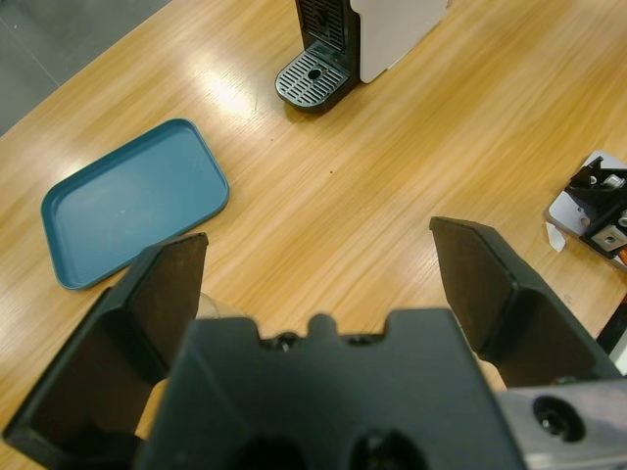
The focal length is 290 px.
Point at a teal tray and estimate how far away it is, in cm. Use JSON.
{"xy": [138, 201], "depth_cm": 38.9}
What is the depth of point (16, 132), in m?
0.46
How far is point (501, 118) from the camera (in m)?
0.36
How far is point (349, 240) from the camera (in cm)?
33.8
